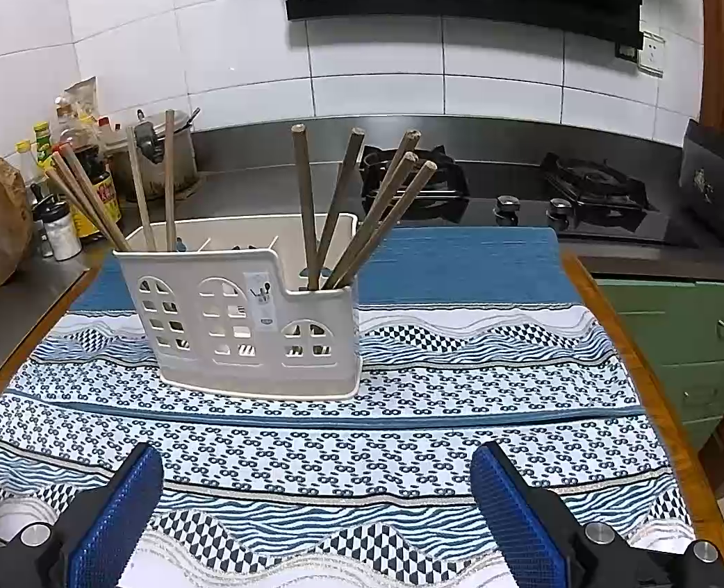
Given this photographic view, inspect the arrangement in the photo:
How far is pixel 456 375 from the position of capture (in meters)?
0.380

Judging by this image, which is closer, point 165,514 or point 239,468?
point 165,514

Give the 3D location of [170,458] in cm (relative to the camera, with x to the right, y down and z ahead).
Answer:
(-15.5, 13.4, 30.6)

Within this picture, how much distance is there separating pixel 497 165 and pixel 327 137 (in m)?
0.441

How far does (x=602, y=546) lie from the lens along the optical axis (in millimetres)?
67

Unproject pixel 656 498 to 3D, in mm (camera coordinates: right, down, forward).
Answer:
(241, 152, 251)

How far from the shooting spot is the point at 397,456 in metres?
0.310

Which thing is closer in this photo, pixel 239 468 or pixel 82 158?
pixel 239 468

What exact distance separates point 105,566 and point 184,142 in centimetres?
101.3

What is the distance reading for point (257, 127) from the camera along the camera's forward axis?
40.17 inches

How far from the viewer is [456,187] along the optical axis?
2.657ft

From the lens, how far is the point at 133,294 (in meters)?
0.326

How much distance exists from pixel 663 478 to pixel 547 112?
1.002m

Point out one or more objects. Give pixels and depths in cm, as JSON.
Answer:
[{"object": "blue-and-white patterned tablecloth", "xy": [454, 416], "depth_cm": 33.3}, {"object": "black gas hob", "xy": [579, 194], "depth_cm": 81.8}]

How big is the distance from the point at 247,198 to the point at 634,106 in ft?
3.572

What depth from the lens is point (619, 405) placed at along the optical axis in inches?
12.78

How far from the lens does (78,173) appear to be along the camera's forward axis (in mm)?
268

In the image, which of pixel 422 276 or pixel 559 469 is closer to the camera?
pixel 559 469
